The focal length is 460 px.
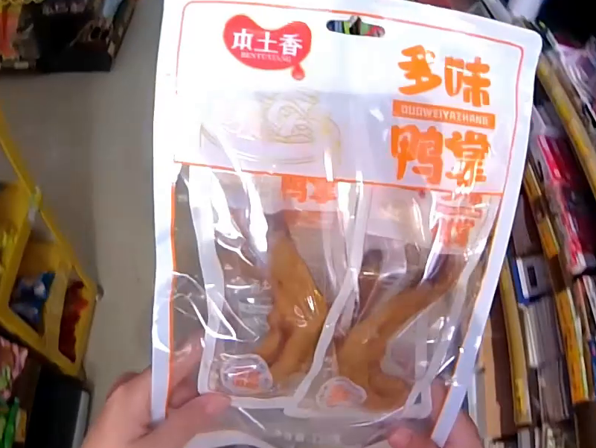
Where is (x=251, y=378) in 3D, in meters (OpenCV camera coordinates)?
(-0.024, 0.085, 0.240)

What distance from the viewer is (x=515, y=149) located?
22.4cm

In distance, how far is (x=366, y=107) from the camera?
8.28 inches

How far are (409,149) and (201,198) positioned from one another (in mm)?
104

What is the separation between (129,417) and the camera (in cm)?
23.1

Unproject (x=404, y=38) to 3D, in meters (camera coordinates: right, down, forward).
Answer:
(0.054, -0.089, 0.206)

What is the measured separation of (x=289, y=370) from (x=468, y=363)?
10.9cm

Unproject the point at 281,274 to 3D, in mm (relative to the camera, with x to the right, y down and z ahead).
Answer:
(-8, 25, 227)

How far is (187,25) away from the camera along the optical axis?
0.198 metres

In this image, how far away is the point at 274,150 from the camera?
210 mm

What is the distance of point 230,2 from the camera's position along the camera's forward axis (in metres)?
0.197

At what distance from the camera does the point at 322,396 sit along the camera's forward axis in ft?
0.812

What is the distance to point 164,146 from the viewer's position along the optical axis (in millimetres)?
214

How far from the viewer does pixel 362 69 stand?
0.206m
